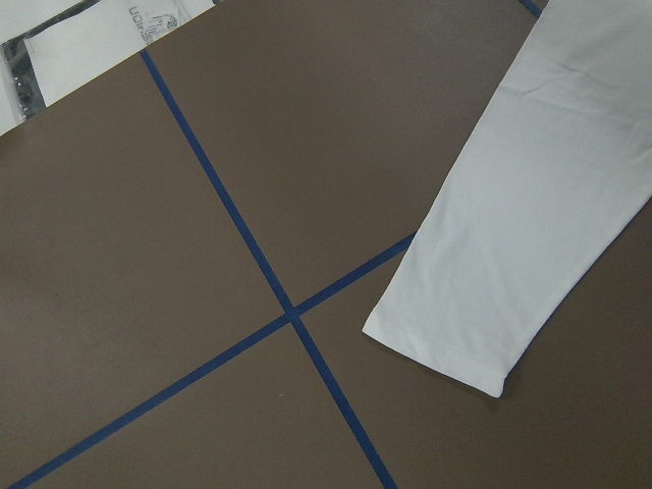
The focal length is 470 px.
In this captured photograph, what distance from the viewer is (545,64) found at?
499 millimetres

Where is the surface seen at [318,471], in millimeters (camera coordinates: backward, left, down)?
(-413, 7, 195)

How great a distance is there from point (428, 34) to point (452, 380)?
377 millimetres

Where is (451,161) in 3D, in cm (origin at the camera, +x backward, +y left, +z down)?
(-48.3, -12.7, -8.8)

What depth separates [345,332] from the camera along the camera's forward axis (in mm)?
447

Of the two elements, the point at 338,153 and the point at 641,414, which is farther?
the point at 338,153

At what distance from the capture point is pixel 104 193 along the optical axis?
1.767 ft

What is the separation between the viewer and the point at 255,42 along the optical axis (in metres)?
0.572

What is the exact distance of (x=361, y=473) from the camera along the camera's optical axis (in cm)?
40.7

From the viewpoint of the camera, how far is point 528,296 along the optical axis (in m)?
0.430

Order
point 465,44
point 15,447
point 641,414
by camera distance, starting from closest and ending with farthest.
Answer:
1. point 641,414
2. point 15,447
3. point 465,44

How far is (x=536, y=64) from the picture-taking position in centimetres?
50.1

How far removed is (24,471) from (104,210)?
272 mm

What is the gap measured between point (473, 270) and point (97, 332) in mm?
382

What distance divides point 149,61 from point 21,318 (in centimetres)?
33.5

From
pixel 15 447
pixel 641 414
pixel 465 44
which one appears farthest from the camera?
pixel 465 44

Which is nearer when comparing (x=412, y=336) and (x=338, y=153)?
(x=412, y=336)

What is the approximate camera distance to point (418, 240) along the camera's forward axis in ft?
1.519

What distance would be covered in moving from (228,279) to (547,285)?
305 millimetres

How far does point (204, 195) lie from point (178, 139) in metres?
0.082

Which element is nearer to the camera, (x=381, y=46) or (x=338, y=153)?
(x=338, y=153)

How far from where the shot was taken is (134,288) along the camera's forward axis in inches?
19.51

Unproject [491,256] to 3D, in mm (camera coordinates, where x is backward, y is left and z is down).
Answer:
(-447, -155, 8)
